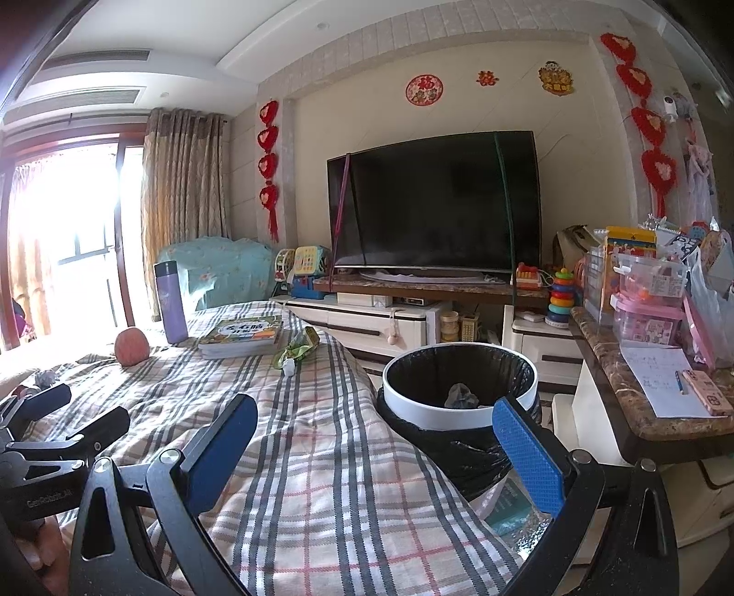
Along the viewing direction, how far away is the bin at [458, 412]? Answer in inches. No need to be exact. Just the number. 10
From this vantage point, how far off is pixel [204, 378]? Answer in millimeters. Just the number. 396
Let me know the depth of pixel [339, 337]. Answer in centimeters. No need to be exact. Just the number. 161
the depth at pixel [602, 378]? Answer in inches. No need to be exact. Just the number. 16
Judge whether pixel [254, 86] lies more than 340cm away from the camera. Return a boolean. False
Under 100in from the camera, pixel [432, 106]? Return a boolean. True
